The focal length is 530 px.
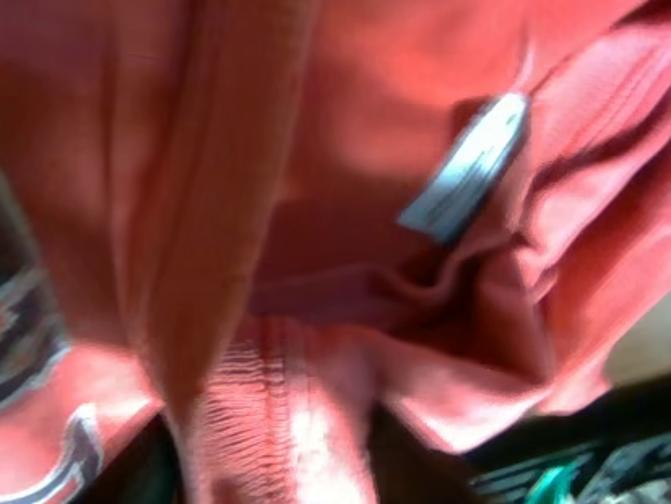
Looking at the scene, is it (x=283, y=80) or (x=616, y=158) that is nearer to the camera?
(x=283, y=80)

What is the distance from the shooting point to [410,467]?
0.070 m

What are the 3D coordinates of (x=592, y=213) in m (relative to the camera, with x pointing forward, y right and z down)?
(0.113, 0.052, -0.008)

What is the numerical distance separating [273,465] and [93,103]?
0.063m

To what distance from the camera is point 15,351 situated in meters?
0.073

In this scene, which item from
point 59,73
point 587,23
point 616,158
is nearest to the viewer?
point 59,73

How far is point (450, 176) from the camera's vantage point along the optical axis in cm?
10.4

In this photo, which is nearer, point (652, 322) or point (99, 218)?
point (99, 218)

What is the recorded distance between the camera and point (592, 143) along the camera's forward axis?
0.104 metres

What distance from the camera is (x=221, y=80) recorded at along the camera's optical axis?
0.071m

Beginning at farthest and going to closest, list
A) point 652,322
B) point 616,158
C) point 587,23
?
point 652,322
point 616,158
point 587,23

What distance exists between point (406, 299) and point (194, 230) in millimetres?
53

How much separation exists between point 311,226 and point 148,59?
0.045 metres

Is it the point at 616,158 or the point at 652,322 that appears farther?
the point at 652,322

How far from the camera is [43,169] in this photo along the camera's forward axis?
0.221ft

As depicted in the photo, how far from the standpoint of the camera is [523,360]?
0.110 metres

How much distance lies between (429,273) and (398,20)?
0.055m

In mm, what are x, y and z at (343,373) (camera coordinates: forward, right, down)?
(89, 1, 20)

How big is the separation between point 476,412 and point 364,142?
0.181 ft

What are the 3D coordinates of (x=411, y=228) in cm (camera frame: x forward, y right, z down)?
(10.9, 1.5, -0.5)

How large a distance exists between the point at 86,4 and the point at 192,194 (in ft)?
0.094

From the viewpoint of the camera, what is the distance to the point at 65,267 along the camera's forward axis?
7.6 centimetres

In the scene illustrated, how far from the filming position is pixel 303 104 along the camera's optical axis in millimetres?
85
